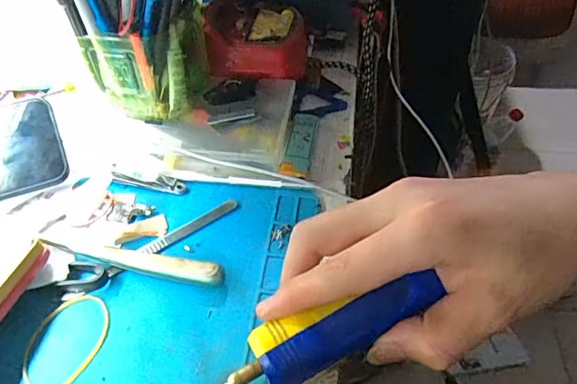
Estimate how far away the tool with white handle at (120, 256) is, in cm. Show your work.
Endpoints: (39, 239), (223, 271)
Physical span ≈ 12.3 cm
Span in pixels = sqrt((223 - 39)^2 + (271 - 239)^2) = 187 px
Focal length ≈ 460 px
Distance = focal length * physical span / span in pixels = 460 * 12.3 / 187 = 30.3 cm
